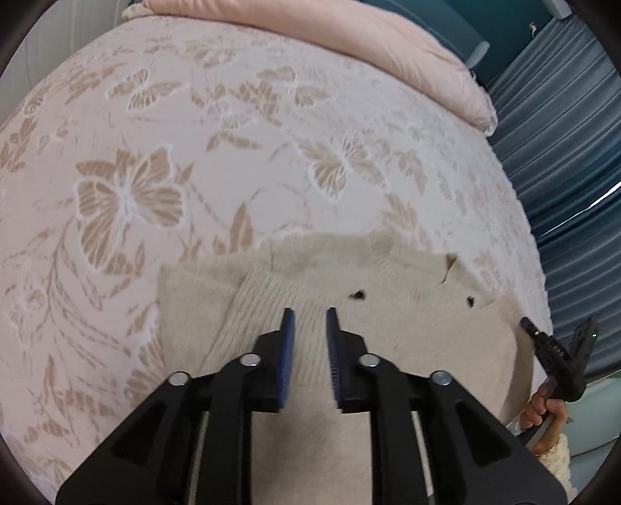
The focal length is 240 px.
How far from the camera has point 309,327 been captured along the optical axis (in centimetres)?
16.6

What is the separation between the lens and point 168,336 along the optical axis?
0.430 ft

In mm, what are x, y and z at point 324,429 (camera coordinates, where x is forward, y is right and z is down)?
(130, 10, 120)

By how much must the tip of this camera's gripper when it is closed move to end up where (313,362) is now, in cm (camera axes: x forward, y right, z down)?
(2.5, 0.3, 4.3)

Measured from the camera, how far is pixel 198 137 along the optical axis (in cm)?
22.8

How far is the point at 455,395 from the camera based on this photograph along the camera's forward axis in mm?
52

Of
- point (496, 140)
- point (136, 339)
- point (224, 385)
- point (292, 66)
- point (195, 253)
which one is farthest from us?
point (496, 140)

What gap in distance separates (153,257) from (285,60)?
486 millimetres

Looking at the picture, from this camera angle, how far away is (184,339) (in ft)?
0.435

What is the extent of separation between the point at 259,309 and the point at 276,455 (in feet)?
0.342

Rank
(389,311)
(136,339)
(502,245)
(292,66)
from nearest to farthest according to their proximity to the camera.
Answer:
(136,339) → (389,311) → (292,66) → (502,245)

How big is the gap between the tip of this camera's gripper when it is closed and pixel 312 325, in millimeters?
41

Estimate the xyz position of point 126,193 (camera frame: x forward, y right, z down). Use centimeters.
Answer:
(17.1, -17.2, -5.5)

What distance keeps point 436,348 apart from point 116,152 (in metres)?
0.402

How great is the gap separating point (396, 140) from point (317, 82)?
7.72 inches

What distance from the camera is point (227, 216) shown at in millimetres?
209

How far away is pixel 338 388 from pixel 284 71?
0.498 metres

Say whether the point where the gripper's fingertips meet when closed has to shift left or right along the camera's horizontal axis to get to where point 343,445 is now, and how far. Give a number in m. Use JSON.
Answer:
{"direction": "right", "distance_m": 0.024}

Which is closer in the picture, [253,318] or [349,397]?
[349,397]

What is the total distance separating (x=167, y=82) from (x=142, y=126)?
0.110 m

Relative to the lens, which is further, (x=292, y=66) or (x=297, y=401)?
(x=292, y=66)

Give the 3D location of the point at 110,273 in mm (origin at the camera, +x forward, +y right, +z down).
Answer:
(143, -161, 17)

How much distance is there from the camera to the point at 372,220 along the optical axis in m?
0.285

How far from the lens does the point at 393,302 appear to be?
23.6 centimetres

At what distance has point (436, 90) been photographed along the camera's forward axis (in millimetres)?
757

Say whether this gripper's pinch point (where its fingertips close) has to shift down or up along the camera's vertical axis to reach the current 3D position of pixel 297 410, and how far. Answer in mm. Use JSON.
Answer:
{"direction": "down", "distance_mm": 69}
